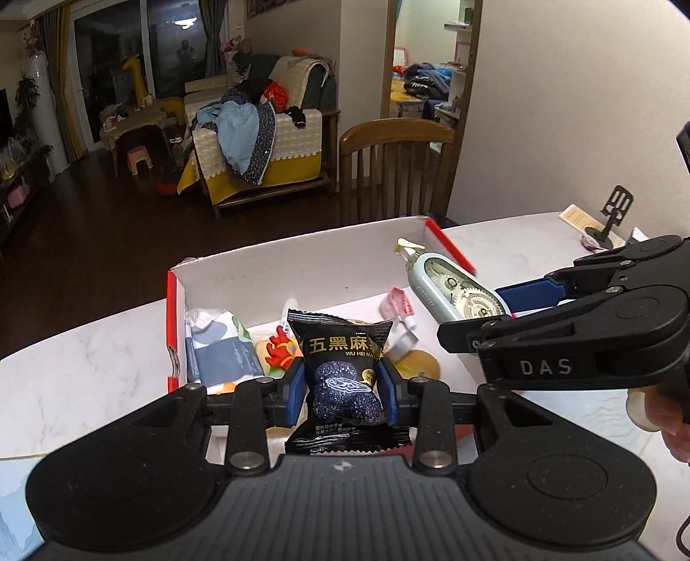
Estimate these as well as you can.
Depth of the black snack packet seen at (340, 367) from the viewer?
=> 0.135 m.
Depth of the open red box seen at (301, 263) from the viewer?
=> 0.330 m.
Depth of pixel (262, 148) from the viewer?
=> 1.471 m.
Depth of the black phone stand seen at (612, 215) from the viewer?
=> 0.507 m.
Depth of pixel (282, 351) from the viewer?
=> 0.273 m.
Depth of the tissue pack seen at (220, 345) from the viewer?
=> 0.271 m.
